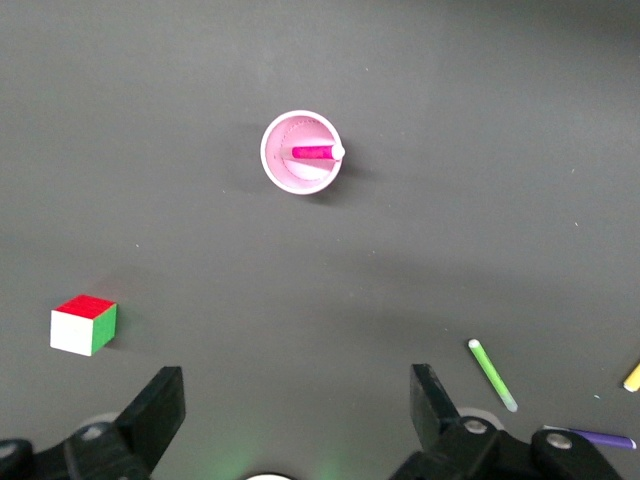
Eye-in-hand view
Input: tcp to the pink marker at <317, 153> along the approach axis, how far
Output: 28 centimetres or so.
